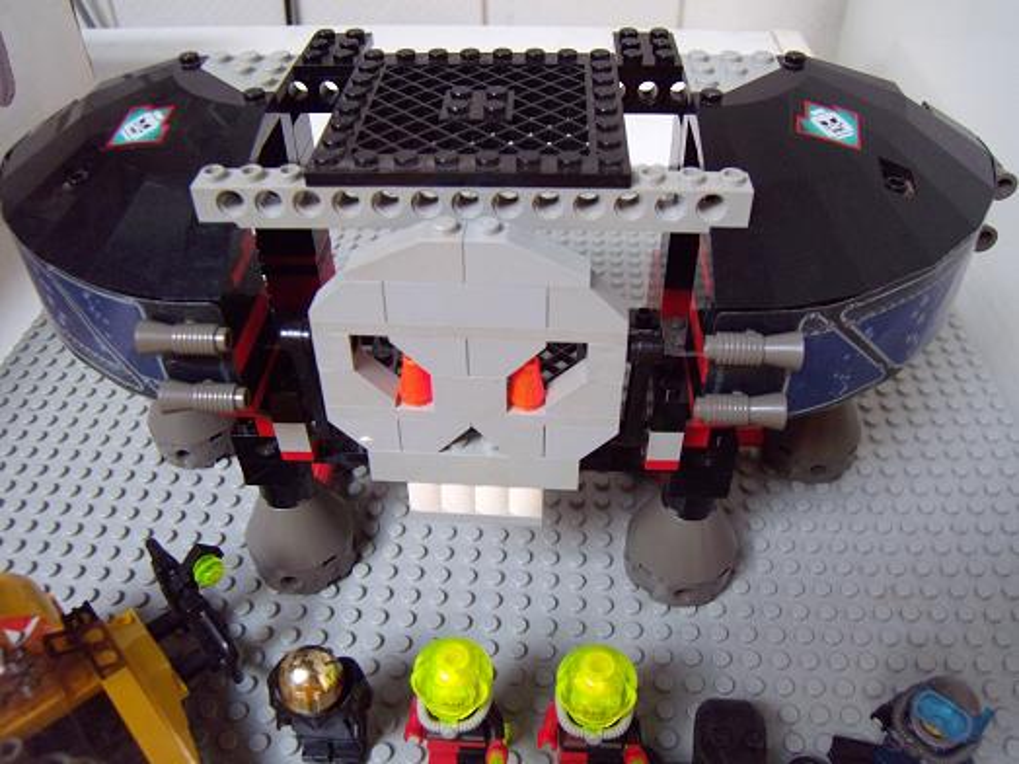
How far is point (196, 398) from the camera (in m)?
0.17
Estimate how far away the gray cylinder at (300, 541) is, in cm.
24.5
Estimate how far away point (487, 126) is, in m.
0.18
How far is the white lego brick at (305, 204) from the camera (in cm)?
16.7
